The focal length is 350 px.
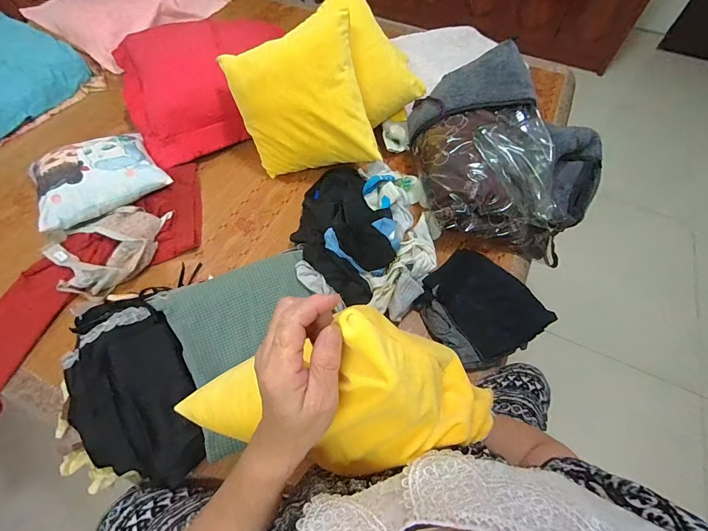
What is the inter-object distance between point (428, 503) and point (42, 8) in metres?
1.948

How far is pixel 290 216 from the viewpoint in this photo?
93.9 cm

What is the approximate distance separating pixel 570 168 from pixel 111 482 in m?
1.152

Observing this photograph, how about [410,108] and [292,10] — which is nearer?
[410,108]

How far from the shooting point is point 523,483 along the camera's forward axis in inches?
10.66

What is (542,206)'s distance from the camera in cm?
80.5

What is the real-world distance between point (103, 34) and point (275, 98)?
2.976ft

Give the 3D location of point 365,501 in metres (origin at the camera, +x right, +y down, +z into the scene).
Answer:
(0.009, 0.193, 0.284)

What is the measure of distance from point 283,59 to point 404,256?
53.9 cm

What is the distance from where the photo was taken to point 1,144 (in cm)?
103.1

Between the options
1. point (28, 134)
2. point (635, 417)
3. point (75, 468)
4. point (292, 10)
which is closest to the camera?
point (75, 468)

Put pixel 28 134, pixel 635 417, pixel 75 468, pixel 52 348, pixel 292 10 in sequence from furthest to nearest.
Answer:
pixel 292 10 > pixel 635 417 > pixel 28 134 > pixel 52 348 > pixel 75 468

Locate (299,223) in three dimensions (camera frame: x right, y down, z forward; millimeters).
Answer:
(-142, -111, 912)

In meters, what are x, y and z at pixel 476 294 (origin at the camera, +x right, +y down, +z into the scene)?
(0.273, 0.064, 0.771)

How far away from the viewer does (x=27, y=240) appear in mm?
878

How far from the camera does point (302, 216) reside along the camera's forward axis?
3.002ft

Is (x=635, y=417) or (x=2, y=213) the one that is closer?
(x=2, y=213)

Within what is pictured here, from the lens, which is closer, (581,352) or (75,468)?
(75,468)

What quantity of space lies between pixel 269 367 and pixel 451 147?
0.750m

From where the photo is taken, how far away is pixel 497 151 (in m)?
0.812

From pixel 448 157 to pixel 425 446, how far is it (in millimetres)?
679

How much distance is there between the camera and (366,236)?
786 mm

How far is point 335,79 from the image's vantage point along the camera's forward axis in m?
0.822
